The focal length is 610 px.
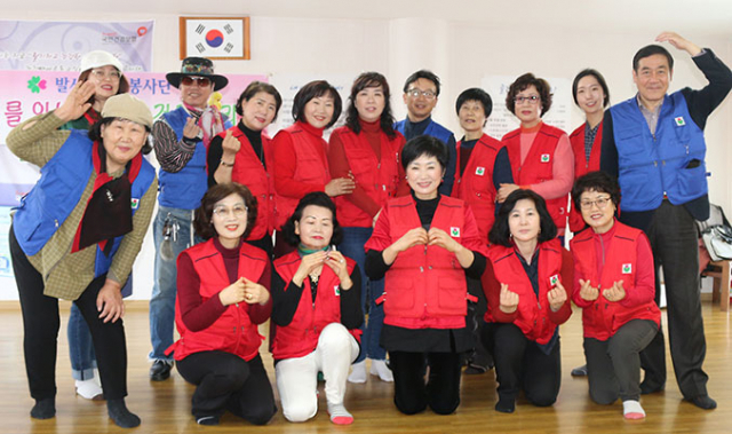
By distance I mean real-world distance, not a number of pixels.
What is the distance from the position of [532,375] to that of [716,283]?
3.83 metres

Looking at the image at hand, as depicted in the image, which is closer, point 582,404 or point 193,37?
point 582,404

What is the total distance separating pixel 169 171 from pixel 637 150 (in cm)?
217

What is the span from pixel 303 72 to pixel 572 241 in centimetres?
310

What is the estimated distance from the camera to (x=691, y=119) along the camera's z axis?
106 inches

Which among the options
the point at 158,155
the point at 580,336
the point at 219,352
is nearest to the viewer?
the point at 219,352

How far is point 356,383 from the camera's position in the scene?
2992 mm

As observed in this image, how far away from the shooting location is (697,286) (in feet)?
8.84

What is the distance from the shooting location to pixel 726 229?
5.55m

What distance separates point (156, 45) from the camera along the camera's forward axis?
200 inches

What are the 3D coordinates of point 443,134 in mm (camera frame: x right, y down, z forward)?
(399, -426, 3160)

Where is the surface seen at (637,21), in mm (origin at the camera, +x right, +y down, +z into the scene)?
(2319, -1670, 5215)

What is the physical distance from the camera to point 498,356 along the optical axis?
2.64 metres

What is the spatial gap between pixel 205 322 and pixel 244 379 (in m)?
0.27

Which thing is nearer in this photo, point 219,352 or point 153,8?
point 219,352

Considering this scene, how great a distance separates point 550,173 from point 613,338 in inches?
35.6

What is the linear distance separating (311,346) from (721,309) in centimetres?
421

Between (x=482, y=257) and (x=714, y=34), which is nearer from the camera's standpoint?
(x=482, y=257)

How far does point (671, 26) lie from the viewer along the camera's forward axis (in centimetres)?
538

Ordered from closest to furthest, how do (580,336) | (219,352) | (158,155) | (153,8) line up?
1. (219,352)
2. (158,155)
3. (580,336)
4. (153,8)

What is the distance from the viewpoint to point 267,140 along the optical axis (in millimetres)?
2959

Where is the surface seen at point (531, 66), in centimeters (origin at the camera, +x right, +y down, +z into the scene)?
(149, -135, 550)

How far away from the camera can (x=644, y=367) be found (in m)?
2.87
